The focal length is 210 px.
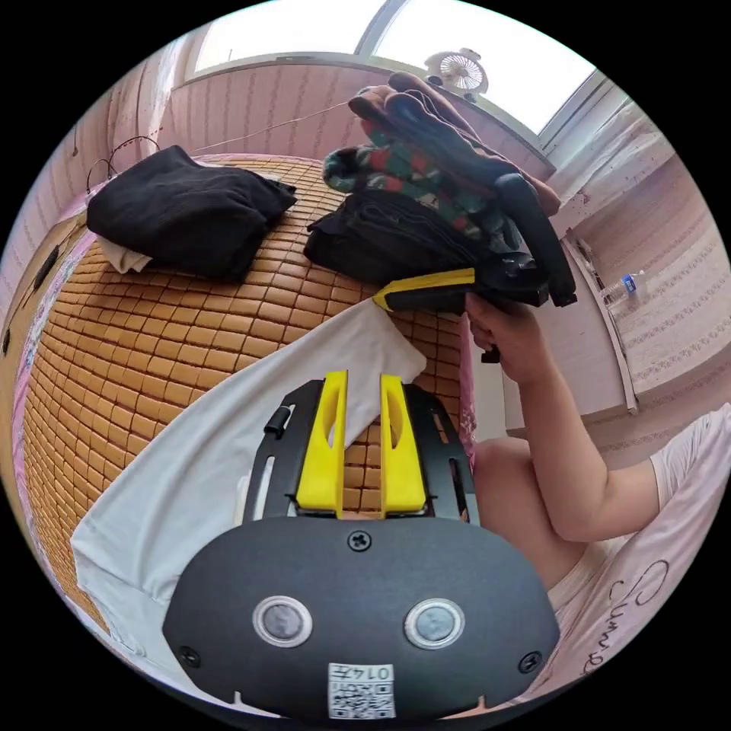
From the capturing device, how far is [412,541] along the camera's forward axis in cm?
4.5

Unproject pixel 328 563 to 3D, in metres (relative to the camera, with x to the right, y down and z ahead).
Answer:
(-0.010, 0.047, 0.039)

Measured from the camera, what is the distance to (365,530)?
48 millimetres

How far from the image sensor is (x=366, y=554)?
1.65 inches

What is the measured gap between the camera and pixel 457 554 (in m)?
0.04

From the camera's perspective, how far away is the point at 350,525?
0.159 ft

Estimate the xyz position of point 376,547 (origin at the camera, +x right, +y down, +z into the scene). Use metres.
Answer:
(0.002, 0.044, 0.043)

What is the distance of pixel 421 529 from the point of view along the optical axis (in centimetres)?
4.7

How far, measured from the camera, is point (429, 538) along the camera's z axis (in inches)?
1.78

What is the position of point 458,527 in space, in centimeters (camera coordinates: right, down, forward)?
(2.5, 4.3, 4.8)

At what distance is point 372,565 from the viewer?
0.04 metres

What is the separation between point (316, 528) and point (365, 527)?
13 millimetres

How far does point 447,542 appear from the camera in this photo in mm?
44
